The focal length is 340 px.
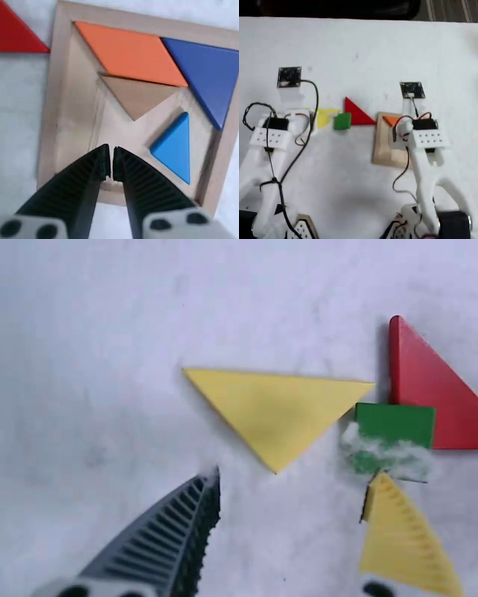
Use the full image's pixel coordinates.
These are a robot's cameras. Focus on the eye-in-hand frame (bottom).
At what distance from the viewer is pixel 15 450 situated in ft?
0.486

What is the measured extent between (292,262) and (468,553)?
6.52 inches

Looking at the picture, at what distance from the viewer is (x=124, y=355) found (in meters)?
0.151

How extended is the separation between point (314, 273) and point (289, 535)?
0.402 feet

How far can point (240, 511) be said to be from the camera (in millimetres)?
157

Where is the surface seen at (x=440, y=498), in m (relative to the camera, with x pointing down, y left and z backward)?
(0.041, -0.102, -0.166)

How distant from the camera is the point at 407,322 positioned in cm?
15.4

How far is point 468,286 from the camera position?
16.3 cm

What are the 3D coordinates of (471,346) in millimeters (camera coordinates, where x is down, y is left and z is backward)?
(-32, -115, -163)

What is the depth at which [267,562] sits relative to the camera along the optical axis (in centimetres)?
15.9

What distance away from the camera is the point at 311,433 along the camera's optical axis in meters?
0.149

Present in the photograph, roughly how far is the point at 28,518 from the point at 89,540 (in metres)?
0.028

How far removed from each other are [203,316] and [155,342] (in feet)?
0.080

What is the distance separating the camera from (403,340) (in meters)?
0.154
